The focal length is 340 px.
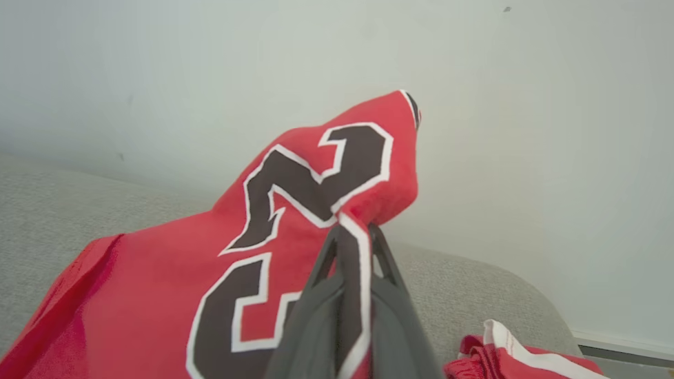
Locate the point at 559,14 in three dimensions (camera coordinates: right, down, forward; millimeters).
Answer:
(221, -174, 329)

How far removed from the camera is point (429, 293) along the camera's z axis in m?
0.282

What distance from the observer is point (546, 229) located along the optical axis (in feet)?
1.512

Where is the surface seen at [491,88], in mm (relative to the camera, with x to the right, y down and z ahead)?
(172, -113, 375)

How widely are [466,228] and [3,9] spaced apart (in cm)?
61.6

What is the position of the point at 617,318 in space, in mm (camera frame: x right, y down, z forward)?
(507, 231, 536)

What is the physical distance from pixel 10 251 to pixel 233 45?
0.273 metres

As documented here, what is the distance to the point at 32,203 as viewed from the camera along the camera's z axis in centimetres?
27.1

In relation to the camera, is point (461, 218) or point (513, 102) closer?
point (513, 102)

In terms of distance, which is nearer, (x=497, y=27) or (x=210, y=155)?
(x=497, y=27)

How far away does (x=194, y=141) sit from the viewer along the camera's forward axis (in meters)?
0.457

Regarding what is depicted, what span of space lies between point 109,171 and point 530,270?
2.121 ft

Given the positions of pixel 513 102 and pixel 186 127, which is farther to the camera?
pixel 186 127

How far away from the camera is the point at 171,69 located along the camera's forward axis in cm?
41.1

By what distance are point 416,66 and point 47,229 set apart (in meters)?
0.358

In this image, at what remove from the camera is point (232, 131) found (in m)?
0.443

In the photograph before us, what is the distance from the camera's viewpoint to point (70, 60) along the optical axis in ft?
1.378

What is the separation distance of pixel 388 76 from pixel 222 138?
221 millimetres

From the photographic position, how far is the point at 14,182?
0.941 ft

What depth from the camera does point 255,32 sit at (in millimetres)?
379

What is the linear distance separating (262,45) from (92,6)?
182mm
